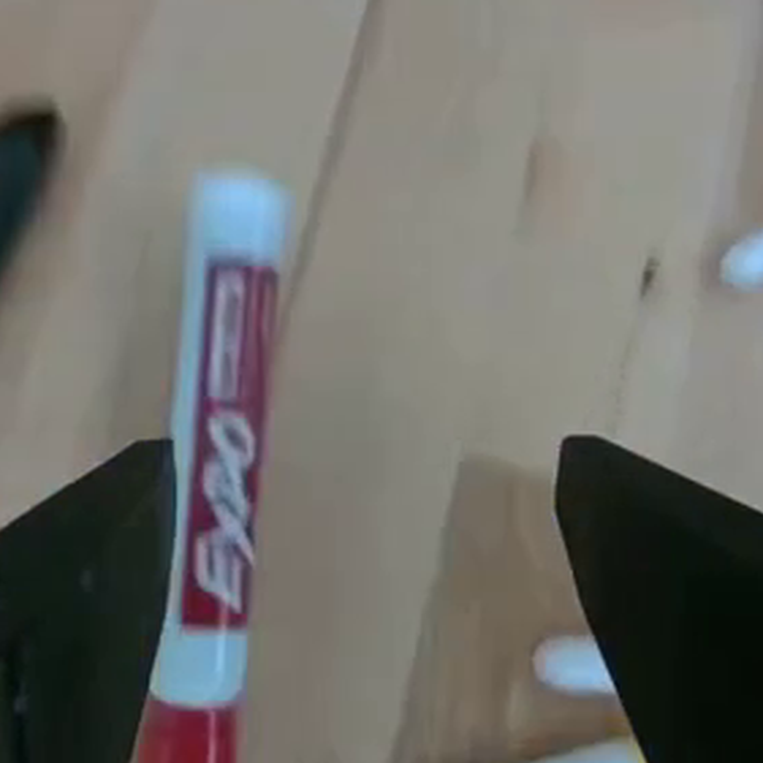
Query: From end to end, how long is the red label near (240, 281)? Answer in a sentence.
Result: My estimate is 6.4cm.
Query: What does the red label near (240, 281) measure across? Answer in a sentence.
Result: It measures about 1.2cm.
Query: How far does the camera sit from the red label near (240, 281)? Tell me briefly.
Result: About 15.8cm.
